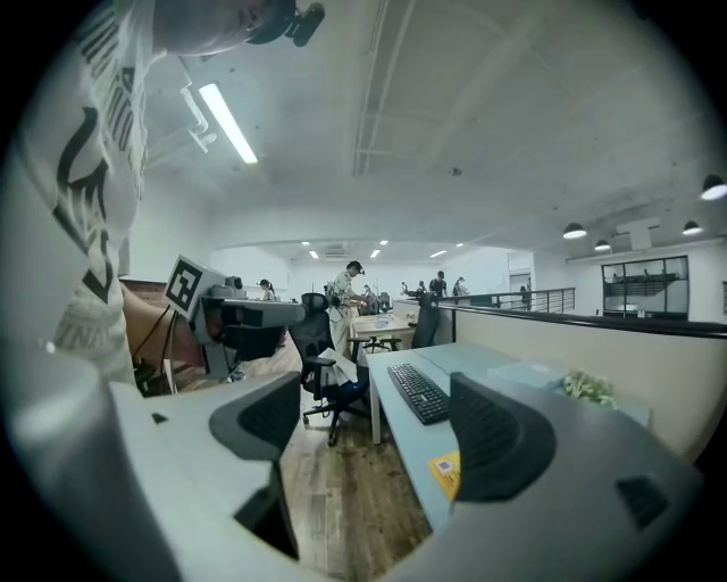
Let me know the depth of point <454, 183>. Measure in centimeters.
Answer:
Point <454, 183> sits about 295.8 cm away.
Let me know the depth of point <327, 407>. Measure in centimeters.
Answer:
Point <327, 407> sits about 127.4 cm away.
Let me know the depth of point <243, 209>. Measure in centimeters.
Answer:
Point <243, 209> sits about 264.1 cm away.
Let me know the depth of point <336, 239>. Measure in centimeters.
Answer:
Point <336, 239> sits about 294.4 cm away.
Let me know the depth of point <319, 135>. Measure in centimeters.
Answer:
Point <319, 135> sits about 192.4 cm away.
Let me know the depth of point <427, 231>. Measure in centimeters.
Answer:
Point <427, 231> sits about 317.1 cm away.
